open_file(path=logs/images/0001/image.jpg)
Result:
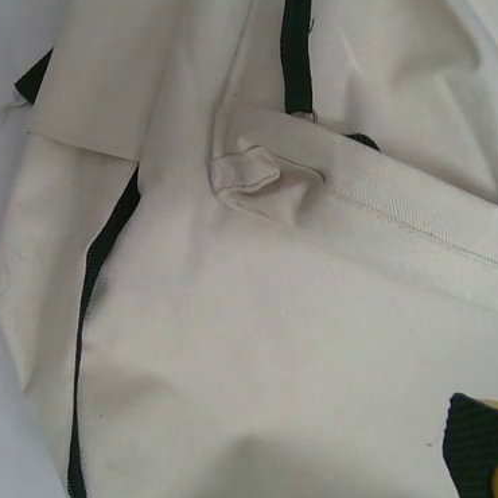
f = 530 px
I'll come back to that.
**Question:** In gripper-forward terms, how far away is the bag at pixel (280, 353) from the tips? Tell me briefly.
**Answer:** The bag at pixel (280, 353): 110 millimeters.

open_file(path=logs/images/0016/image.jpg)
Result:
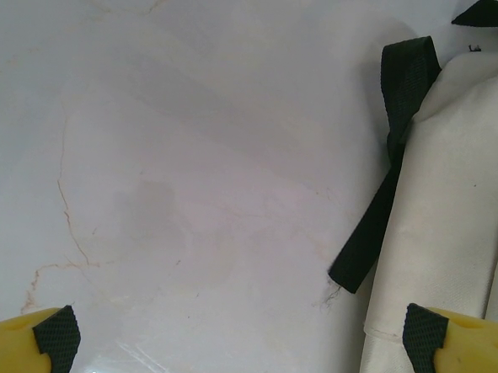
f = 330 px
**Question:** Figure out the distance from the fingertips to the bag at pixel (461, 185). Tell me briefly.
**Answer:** I'd put it at 161 millimeters.

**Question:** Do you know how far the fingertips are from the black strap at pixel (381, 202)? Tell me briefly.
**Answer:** About 167 millimeters.

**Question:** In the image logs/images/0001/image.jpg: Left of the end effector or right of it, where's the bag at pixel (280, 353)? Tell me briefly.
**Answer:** Going by the photo, right.

